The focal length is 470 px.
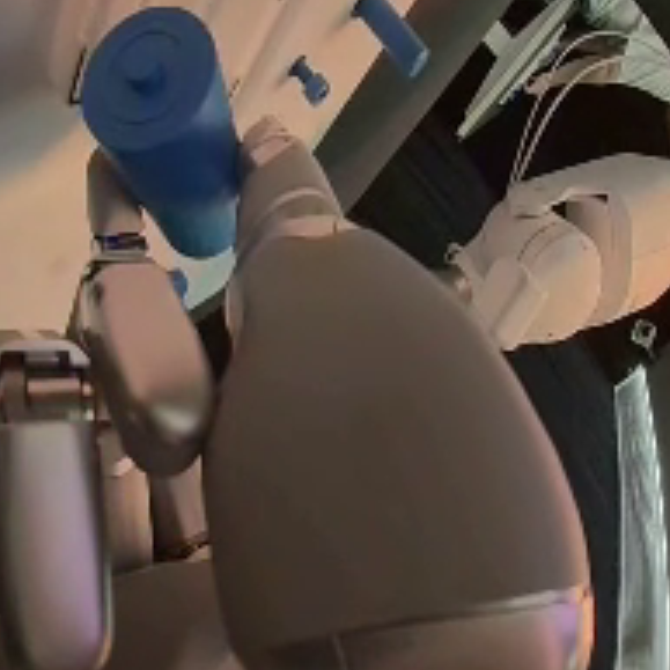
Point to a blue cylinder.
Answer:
(168,123)

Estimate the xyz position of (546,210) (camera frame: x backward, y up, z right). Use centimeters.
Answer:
(-37.2, 7.9, 17.9)

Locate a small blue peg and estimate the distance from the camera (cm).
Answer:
(387,29), 22.3 cm

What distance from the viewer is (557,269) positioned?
35.1 cm

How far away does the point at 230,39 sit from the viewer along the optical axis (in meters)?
0.147

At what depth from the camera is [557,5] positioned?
4.443 feet

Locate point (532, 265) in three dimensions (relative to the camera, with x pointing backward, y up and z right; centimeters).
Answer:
(-35.4, 4.0, 15.6)

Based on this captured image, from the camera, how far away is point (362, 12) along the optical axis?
0.226 m

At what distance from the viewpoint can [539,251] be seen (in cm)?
35.7

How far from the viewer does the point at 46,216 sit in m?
0.160

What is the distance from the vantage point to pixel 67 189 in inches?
6.23

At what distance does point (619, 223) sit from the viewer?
0.370 m
